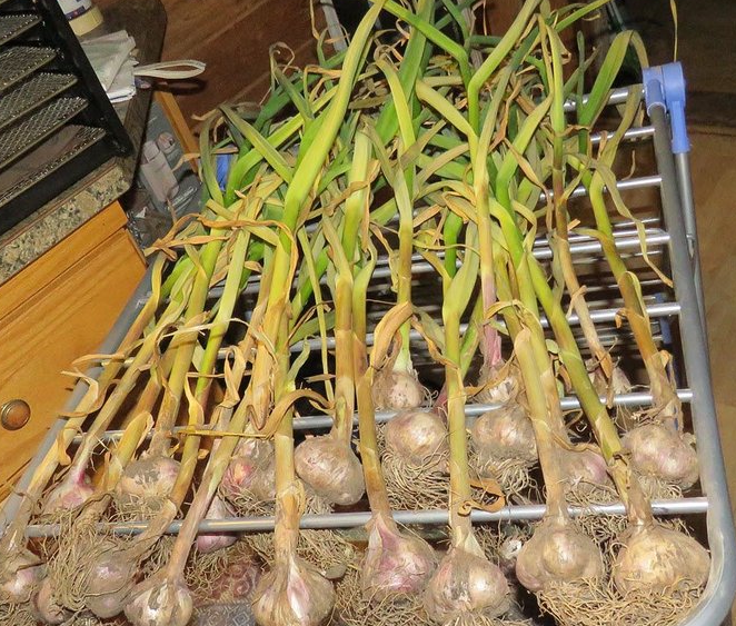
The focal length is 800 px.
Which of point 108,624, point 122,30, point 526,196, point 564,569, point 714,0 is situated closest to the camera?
point 564,569

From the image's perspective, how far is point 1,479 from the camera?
0.87m

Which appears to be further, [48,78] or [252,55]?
[252,55]

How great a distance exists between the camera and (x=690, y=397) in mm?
555

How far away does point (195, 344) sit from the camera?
2.33 ft

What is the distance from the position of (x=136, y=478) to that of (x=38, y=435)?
366 millimetres

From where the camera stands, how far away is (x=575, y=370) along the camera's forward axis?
1.96 feet

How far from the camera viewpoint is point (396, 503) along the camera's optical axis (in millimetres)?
591

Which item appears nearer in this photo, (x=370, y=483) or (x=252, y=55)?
(x=370, y=483)

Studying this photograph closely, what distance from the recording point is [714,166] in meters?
2.14

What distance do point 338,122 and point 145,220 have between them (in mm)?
579

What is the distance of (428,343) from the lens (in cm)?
65

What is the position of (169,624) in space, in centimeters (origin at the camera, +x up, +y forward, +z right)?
(-21, 53, -13)

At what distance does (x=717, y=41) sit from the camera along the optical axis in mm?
2690

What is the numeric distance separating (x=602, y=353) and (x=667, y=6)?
2.86m

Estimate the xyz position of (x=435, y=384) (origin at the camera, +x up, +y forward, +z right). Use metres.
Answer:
(-0.10, 1.12, 0.09)

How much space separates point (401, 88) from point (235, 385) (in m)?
0.33

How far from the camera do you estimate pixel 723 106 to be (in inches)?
91.9

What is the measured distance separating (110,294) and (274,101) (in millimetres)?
340

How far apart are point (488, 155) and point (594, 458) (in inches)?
12.7

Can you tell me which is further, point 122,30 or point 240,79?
point 240,79

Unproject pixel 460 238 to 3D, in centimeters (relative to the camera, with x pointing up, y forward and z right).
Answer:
(8, 87, 10)

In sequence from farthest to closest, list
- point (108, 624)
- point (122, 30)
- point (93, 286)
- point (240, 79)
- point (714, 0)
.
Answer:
point (714, 0)
point (240, 79)
point (122, 30)
point (93, 286)
point (108, 624)
